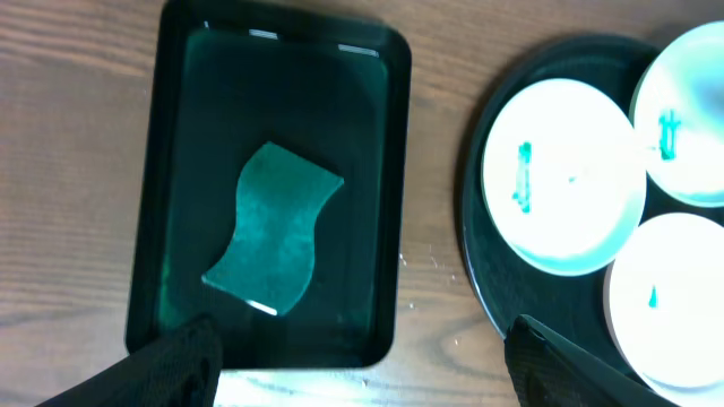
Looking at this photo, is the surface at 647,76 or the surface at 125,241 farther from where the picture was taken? The surface at 647,76.
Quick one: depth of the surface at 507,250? 34.6 centimetres.
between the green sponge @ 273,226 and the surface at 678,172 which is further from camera The surface at 678,172.
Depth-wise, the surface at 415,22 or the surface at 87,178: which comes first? The surface at 87,178.
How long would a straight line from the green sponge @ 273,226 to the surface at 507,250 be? 21.6 centimetres.
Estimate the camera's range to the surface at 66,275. 26.5 centimetres.
